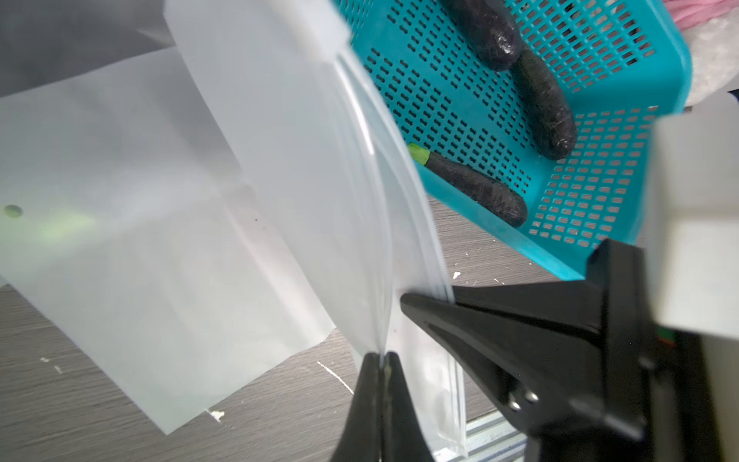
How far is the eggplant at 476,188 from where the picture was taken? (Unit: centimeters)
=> It's roughly 26.9 centimeters from the lens.
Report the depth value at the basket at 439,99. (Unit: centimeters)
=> Around 28.4 centimeters.
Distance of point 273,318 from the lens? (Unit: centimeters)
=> It's roughly 24.0 centimeters from the lens.
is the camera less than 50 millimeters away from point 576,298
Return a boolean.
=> false
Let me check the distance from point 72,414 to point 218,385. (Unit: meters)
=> It comes to 0.097 meters.
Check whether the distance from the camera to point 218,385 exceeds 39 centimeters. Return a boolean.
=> false
